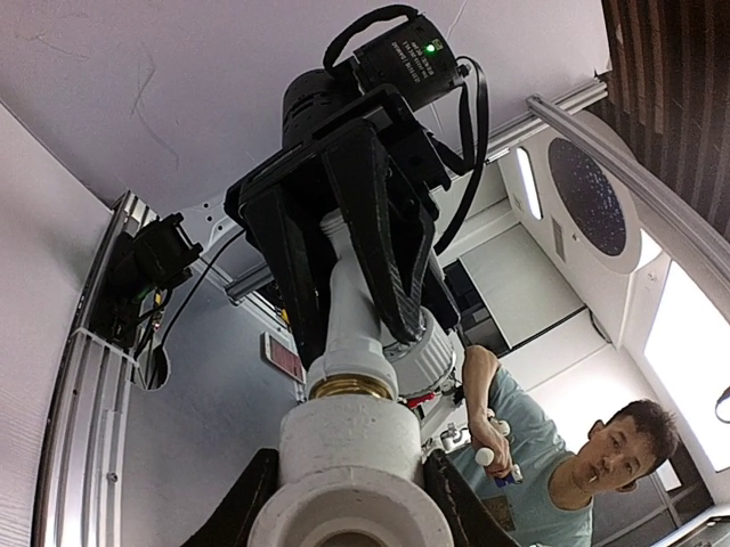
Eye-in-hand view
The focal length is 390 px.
Q: If you measured from the camera, would the surface at (116, 470) or the surface at (202, 466) be closer?
A: The surface at (116, 470).
Q: Tell me how much more distant the surface at (553, 497) is than the surface at (591, 64). Give it in centimetres. A rough figure will do. Don't use digits.
A: Sixteen centimetres.
Q: Work out how far the surface at (549, 193) is from the surface at (361, 174). Give it in centimetres. A rough figure will do. Don't use digits.
A: Four hundred two centimetres.
Q: The surface at (163, 129) or the surface at (361, 174), farther from camera?
A: The surface at (163, 129).
